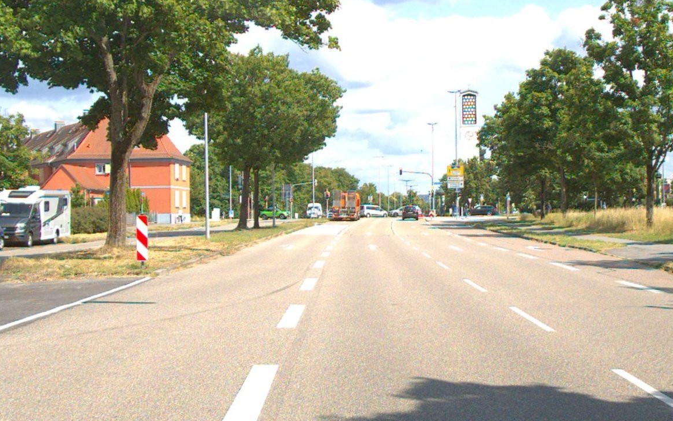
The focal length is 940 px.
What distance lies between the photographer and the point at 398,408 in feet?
23.5

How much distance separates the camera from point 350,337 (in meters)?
11.1

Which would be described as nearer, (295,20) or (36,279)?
(36,279)

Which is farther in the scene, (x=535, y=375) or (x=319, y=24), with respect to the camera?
(x=319, y=24)

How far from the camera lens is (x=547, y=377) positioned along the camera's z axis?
336 inches

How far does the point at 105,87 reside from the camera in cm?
2995

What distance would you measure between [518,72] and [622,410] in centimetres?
6690

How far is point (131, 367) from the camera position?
29.8 ft

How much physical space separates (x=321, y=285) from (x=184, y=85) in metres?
14.6

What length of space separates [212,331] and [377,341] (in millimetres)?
2223

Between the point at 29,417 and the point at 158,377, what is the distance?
1665mm

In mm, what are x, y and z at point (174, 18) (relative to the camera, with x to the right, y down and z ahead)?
(-4067, -4585, 23765)

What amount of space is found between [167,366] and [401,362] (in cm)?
229

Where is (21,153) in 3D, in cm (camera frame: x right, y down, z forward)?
(-1776, -305, 5380)

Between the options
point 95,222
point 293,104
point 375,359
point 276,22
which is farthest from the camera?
point 95,222

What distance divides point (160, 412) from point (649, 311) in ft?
31.3

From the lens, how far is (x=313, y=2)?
28177 millimetres

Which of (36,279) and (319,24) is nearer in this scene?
(36,279)

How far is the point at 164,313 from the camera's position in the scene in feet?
45.1

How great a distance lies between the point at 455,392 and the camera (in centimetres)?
785

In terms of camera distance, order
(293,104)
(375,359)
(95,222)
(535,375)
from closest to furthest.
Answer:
(535,375) < (375,359) < (293,104) < (95,222)

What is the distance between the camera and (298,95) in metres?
57.7

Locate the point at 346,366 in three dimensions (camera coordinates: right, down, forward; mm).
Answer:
(105, 1436, 9117)
